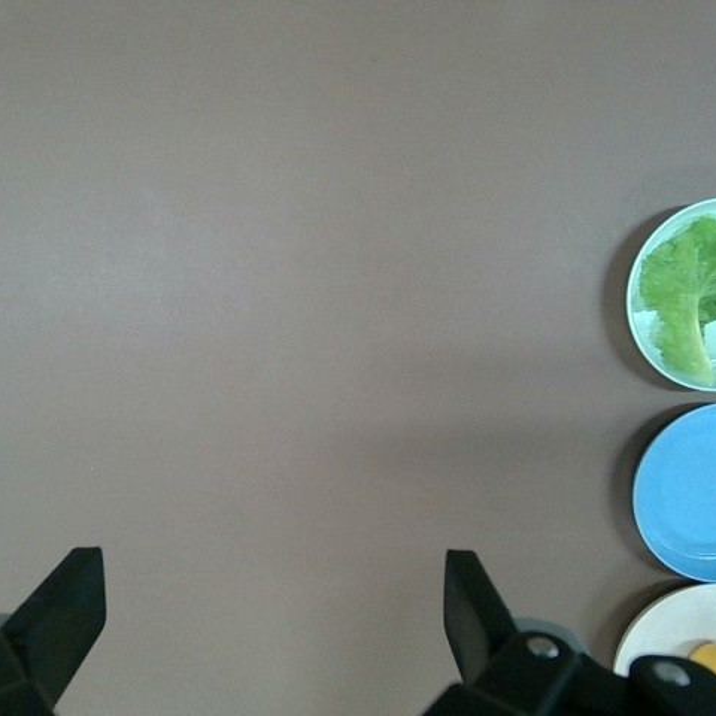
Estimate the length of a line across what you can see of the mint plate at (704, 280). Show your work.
Physical size ≈ 19.4 cm
Edges: (704, 202), (704, 390)
Size in the image = 390 − 202 = 188 px
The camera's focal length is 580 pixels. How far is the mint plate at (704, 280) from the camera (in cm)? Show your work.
Distance = focal length × physical size ÷ size in the image = 580 × 19.4 ÷ 188 = 59.9 cm
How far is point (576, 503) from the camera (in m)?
0.641
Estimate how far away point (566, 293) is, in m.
0.619
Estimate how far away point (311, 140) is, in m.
0.605
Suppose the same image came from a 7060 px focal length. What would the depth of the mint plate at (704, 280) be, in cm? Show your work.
Distance = focal length × physical size ÷ size in the image = 7060 × 19.4 ÷ 188 = 728.5 cm
